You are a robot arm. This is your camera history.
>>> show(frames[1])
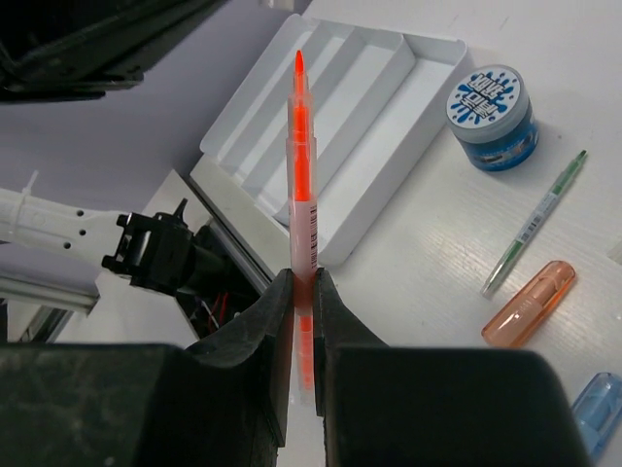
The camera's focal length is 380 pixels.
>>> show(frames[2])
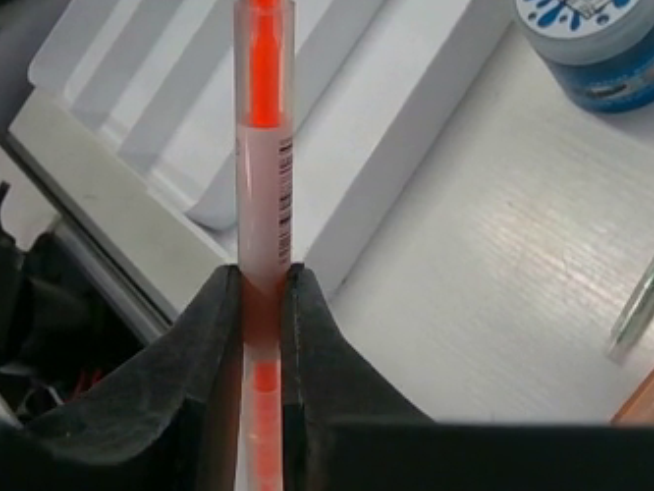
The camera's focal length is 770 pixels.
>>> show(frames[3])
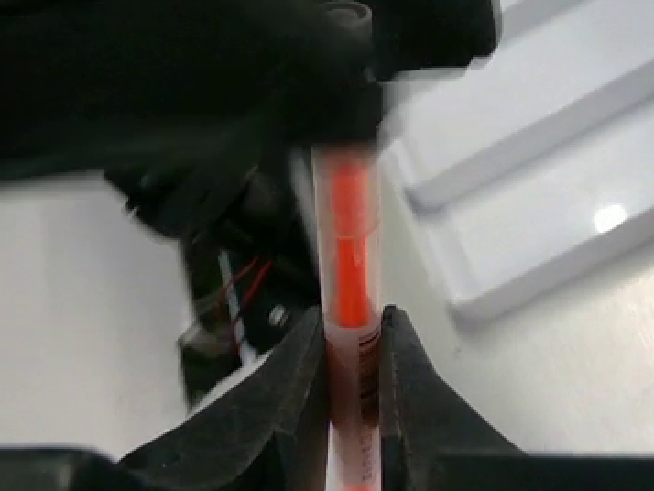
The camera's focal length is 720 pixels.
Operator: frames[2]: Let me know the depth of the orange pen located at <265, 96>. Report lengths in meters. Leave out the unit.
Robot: 0.119
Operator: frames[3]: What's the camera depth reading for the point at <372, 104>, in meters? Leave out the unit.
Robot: 0.089
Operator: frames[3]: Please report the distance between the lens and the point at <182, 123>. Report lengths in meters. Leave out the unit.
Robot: 0.101
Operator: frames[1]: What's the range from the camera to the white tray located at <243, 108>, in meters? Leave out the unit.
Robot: 0.634
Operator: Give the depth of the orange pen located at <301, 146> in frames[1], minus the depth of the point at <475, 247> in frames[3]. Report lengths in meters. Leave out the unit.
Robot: -0.353
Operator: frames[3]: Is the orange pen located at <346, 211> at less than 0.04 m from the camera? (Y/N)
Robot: N
